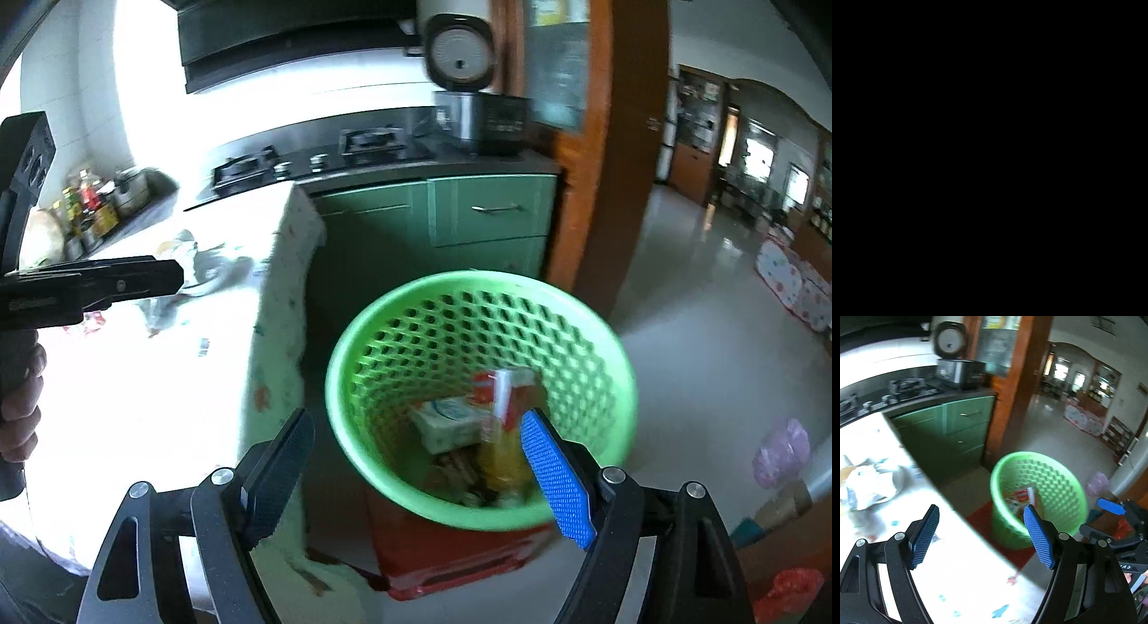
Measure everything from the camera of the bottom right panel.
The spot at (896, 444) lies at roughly 12.5 inches from the camera.
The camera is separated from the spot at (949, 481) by 46.4 inches.
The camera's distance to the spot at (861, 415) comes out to 16.2 inches.
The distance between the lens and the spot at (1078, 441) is 100.5 inches.
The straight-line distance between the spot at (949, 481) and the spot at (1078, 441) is 101.8 inches.
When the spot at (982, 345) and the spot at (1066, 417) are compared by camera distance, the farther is the spot at (1066, 417).
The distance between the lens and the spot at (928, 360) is 32.9 inches.
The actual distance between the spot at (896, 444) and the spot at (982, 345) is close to 41.7 inches.
